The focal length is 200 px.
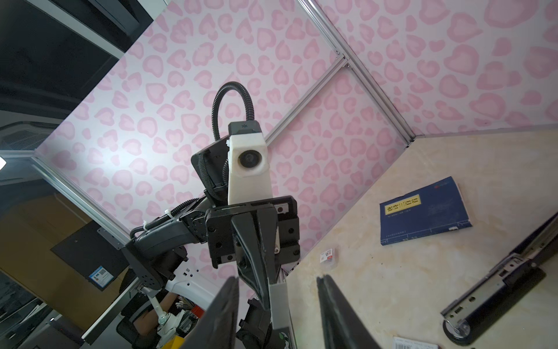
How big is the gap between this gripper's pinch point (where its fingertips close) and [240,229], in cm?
9.0

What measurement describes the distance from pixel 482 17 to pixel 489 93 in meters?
0.173

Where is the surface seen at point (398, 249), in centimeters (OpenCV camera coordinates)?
(28.8, 16.6, 46.6)

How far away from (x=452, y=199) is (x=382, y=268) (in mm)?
212

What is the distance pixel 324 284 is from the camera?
0.086m

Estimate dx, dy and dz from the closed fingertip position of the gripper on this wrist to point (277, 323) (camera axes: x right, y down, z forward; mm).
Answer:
(1, 47, 42)

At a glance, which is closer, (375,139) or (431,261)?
(431,261)

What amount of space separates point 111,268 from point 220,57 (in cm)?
86.1

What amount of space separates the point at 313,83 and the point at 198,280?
0.709m

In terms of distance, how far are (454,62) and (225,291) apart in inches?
26.86

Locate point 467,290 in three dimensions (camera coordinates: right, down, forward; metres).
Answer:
(0.286, 0.163, 0.293)

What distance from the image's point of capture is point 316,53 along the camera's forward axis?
736 millimetres

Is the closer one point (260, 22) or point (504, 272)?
point (504, 272)

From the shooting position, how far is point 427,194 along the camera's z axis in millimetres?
489

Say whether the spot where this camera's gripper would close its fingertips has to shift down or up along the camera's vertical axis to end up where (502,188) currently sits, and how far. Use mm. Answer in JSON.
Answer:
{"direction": "up", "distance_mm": 25}

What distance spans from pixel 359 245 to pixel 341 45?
0.647 m

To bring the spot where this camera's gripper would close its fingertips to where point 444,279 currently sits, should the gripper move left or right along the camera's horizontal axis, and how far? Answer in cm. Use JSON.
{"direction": "right", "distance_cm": 30.4}

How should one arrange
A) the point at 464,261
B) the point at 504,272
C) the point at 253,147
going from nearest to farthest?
1. the point at 253,147
2. the point at 504,272
3. the point at 464,261

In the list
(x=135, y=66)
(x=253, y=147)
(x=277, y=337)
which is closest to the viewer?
(x=253, y=147)

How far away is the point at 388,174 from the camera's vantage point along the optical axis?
70.1 cm

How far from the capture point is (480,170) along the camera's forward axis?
446mm

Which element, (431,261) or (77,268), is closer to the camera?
(431,261)

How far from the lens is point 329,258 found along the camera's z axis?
58.9 cm

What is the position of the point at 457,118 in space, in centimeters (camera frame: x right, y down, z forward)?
(53.7, -15.9, 58.3)

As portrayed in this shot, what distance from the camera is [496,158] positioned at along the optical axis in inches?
17.24

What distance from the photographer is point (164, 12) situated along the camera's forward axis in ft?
2.188

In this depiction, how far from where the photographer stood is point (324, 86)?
29.71 inches
